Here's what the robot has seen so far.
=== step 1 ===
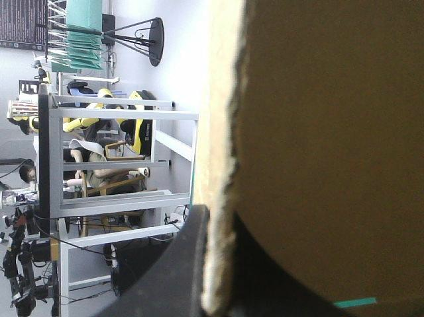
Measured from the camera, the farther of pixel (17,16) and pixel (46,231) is pixel (17,16).
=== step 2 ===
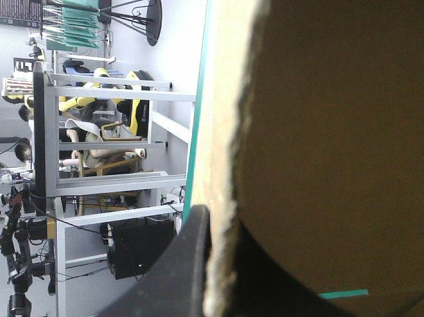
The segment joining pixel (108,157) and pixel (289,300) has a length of 3.75 meters.
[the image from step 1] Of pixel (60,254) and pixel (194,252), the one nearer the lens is pixel (194,252).
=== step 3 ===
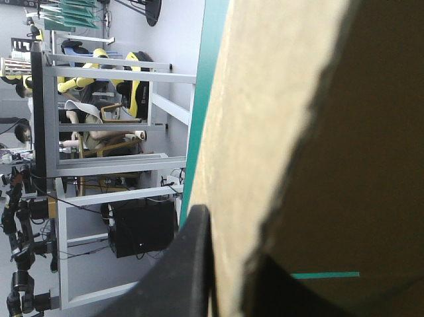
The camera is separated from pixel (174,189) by 2.24 meters.
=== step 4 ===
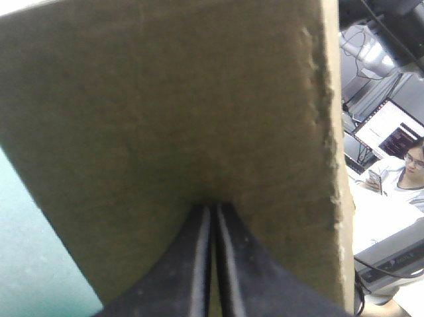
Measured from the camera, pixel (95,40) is 0.09 meters away.
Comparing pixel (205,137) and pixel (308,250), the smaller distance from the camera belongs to pixel (205,137).
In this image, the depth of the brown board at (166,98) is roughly 0.10 meters.
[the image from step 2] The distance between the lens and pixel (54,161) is 1.83 meters.
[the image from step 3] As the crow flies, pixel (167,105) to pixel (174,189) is 0.88 meters.
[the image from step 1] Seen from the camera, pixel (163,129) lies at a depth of 3.26 meters.
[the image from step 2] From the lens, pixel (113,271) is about 2.29 meters away.
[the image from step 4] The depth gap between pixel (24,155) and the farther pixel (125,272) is 0.02 meters.
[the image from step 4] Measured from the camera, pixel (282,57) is 0.09 meters away.
